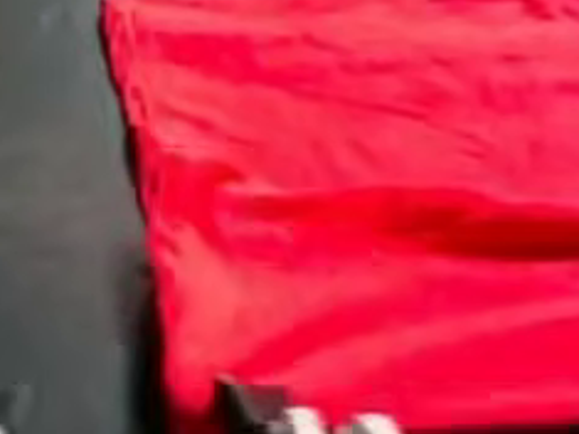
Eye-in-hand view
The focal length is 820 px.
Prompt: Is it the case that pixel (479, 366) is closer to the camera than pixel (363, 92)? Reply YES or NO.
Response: YES

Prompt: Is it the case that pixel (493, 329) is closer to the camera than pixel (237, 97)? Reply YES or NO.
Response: YES

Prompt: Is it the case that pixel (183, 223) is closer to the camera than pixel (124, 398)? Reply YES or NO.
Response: NO

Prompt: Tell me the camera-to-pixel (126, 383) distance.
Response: 26.6 cm

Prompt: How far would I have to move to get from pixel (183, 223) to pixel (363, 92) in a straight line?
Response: 13.7 cm

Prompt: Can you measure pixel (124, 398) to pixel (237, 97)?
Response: 18.6 cm

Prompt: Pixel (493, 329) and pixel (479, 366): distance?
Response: 1.4 cm

